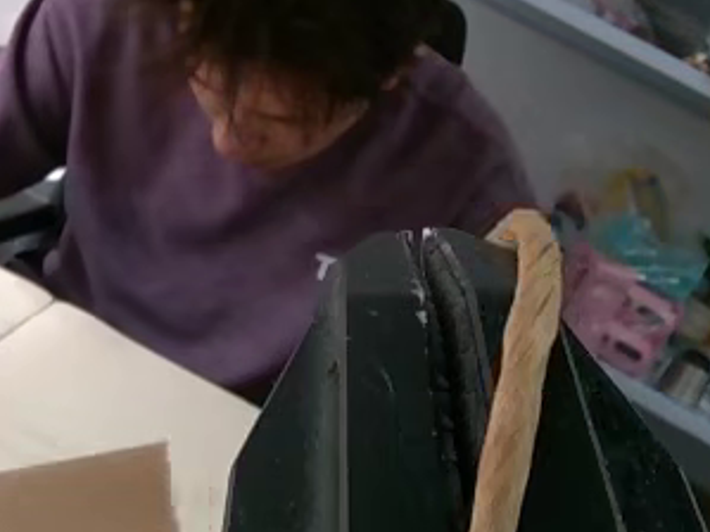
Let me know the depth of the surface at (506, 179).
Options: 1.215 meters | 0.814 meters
0.814 meters
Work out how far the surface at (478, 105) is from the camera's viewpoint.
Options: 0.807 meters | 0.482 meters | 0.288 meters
0.807 meters
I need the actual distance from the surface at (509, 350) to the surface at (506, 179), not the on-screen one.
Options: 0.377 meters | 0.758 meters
0.758 meters
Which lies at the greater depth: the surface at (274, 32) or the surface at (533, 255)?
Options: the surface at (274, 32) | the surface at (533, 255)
the surface at (274, 32)
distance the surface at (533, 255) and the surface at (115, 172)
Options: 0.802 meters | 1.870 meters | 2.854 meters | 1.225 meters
0.802 meters
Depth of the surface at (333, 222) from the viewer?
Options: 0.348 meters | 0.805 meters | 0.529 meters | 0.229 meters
0.805 meters
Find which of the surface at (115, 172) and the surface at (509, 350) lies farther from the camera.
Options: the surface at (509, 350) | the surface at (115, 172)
the surface at (115, 172)
